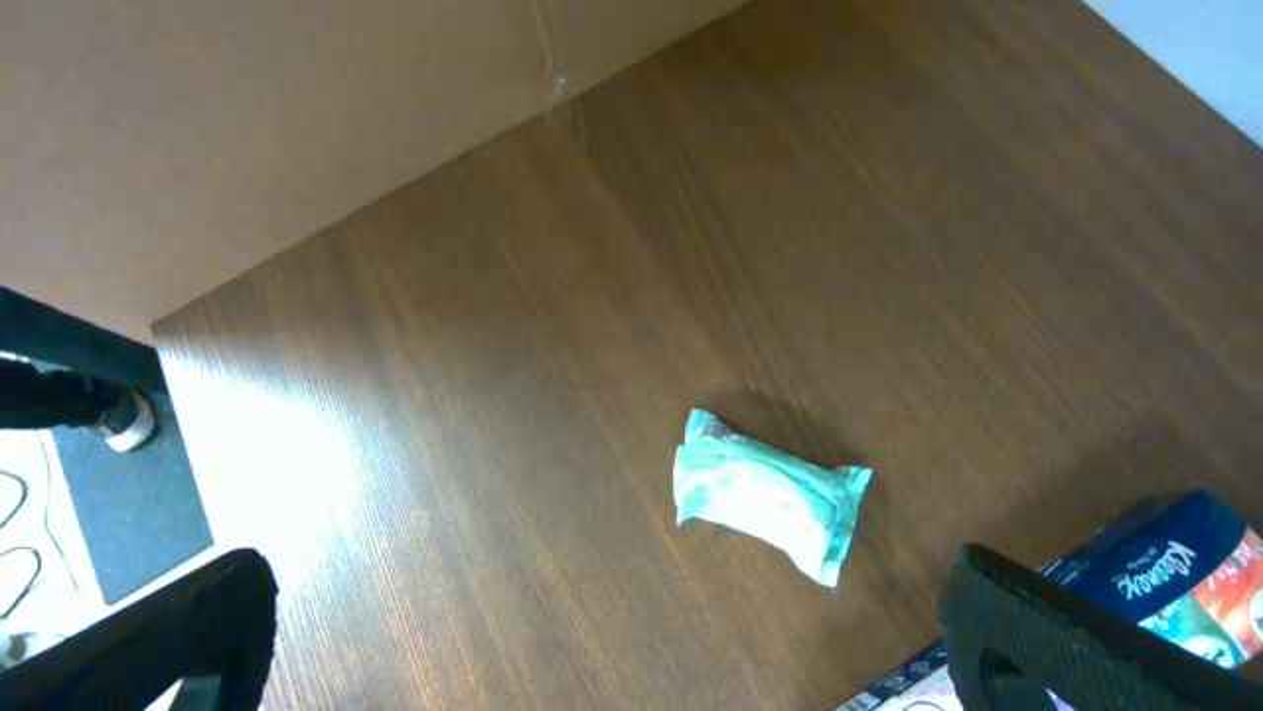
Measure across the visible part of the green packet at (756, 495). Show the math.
Actual size ≈ 11.4 cm
Endpoints: (673, 466), (852, 529)
Size in pixels = √((852 - 673)² + (529 - 466)²) = 190 px
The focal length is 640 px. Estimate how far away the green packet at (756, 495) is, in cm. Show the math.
Distance = focal length · actual size / size in pixels = 640 · 11.4 / 190 = 38.4 cm
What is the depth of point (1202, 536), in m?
0.34
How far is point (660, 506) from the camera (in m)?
0.43
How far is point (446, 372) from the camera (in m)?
0.48
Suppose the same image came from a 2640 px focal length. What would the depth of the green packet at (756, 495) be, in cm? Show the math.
Distance = focal length · actual size / size in pixels = 2640 · 11.4 / 190 = 158.4 cm
